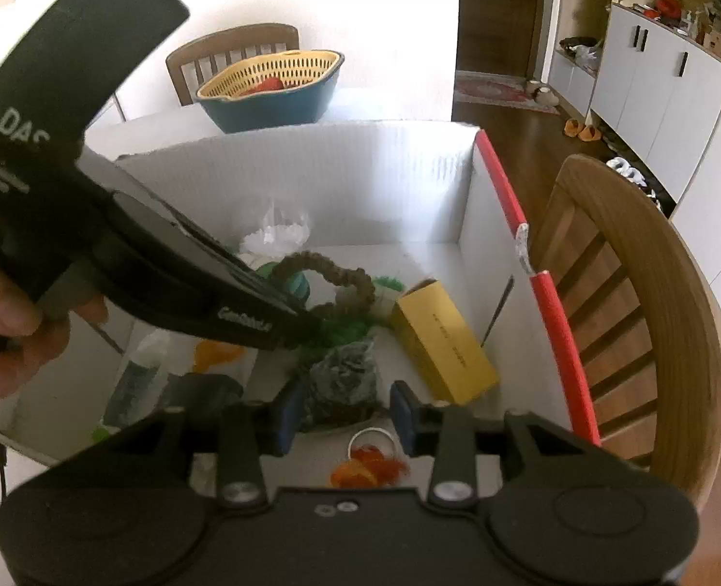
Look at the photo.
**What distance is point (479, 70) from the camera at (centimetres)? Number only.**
236.6

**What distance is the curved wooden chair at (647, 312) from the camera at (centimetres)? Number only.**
28.2

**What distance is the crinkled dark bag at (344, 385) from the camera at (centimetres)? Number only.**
19.9

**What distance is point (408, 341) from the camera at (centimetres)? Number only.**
21.5

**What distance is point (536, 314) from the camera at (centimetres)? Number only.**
14.0

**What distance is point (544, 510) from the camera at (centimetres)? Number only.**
4.7

